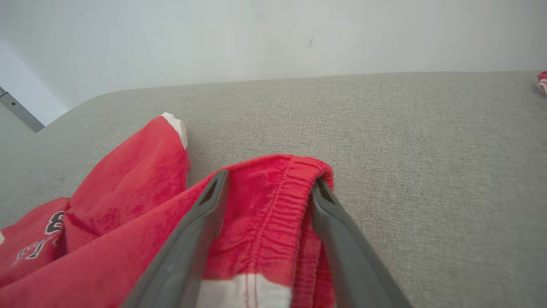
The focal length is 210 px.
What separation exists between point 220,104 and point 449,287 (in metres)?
0.30

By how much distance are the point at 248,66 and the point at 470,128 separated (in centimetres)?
47.2

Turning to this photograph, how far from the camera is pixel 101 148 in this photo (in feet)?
0.96

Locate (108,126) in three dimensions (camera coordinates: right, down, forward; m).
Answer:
(-0.281, -0.073, 0.348)

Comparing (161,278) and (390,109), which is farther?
(390,109)

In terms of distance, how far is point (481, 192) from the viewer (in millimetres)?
128

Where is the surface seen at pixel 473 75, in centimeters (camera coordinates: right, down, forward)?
(22.7, -10.6, 22.5)

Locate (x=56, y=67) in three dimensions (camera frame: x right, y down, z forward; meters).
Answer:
(-0.795, -0.372, 0.719)

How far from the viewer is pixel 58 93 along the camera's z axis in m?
0.82

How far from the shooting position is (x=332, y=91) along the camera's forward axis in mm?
262

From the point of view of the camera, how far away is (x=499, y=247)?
0.11 m

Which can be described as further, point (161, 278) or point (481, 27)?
point (481, 27)

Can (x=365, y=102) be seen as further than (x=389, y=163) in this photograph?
Yes

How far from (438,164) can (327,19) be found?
383 millimetres

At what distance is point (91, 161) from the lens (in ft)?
0.89

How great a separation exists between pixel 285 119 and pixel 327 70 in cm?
30.5

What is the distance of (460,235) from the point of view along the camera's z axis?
0.377 feet

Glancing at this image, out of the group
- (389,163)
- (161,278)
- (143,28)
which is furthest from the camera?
(143,28)

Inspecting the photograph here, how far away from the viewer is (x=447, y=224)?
0.12 metres

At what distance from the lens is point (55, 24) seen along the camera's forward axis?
1.919 ft

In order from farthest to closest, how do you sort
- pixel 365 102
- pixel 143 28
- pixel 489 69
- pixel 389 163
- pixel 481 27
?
pixel 143 28 > pixel 489 69 > pixel 481 27 > pixel 365 102 > pixel 389 163

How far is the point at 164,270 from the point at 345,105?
0.748 feet

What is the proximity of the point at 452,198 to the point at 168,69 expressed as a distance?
0.69m
